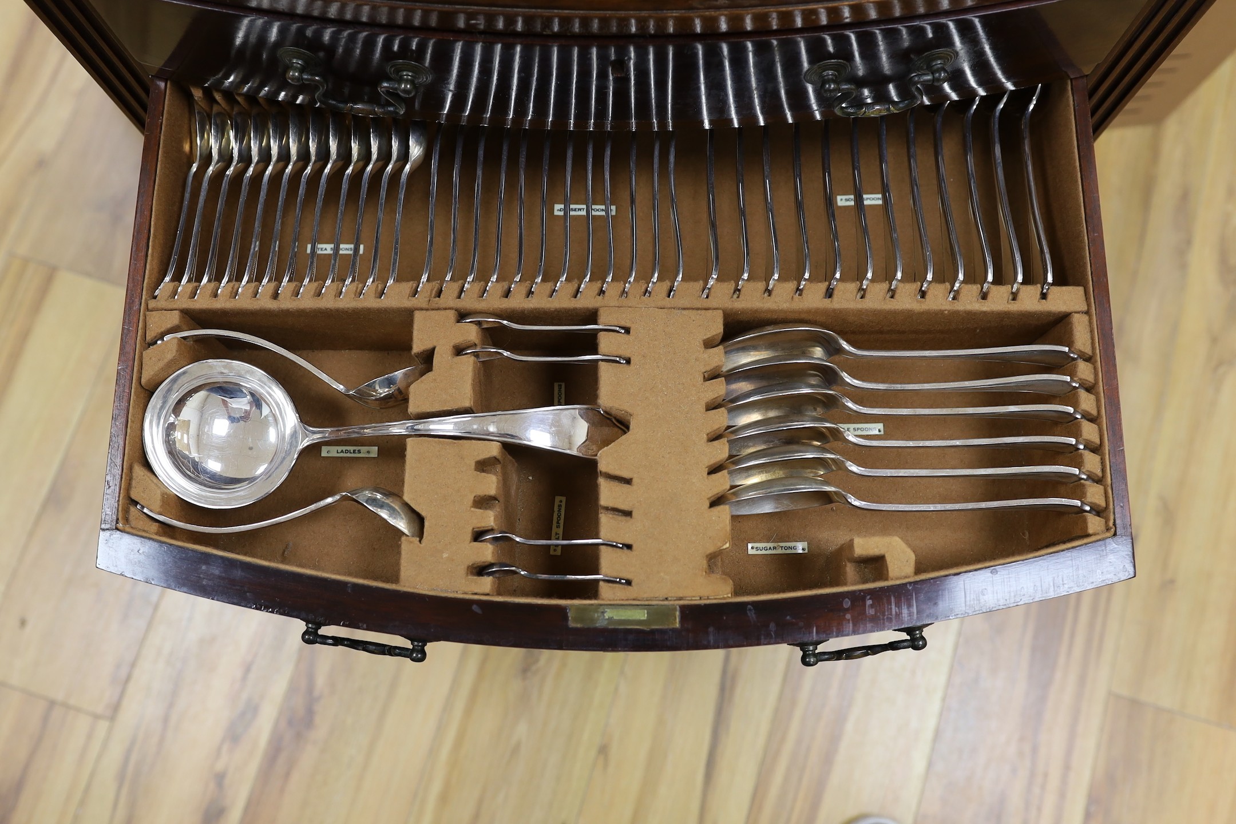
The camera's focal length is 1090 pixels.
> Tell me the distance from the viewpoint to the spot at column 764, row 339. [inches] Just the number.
23.8
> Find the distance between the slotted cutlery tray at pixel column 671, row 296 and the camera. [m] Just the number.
0.589
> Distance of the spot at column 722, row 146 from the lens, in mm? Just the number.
657
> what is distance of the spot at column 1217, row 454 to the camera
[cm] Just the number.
75.1
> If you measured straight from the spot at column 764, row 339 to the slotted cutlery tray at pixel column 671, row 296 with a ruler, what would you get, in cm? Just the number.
5.9
